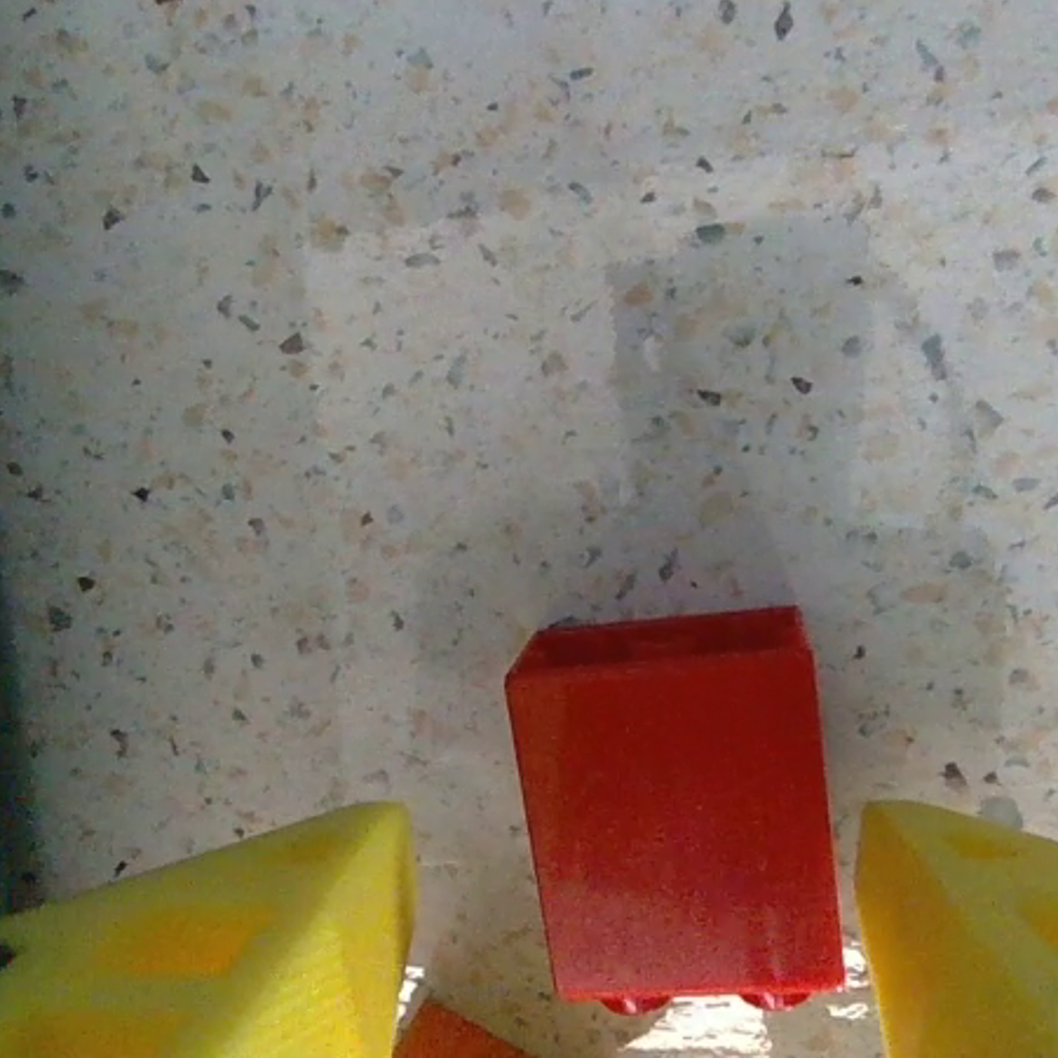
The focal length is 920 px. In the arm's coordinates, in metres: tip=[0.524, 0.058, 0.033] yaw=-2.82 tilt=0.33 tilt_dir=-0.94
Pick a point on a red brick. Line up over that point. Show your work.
Red brick: at (676, 803)
Spot straight below the gripper: (635, 840)
Gap right in the picture ≈ 0.004 m
Gap up in the picture ≈ 0.004 m
Picture right, in the arm's axes = (cos(yaw), sin(yaw)) = (cos(-2.82), sin(-2.82)) = (-0.949, -0.316)
Picture up, in the arm's axes = (-sin(yaw), cos(yaw)) = (0.316, -0.949)
Move = gap right × picture right + gap up × picture up = 0.004 × (-0.949, -0.316) + 0.004 × (0.316, -0.949) = (-0.003, -0.005) m
Target = tip + move = (0.524, 0.058) + (-0.003, -0.005) = (0.521, 0.053) m
Distance to move = √((-0.003)² + (-0.005)²) = 0.006 m
Lined up before moving (within 0.02 m)? 0.006 < 0.02, so yes
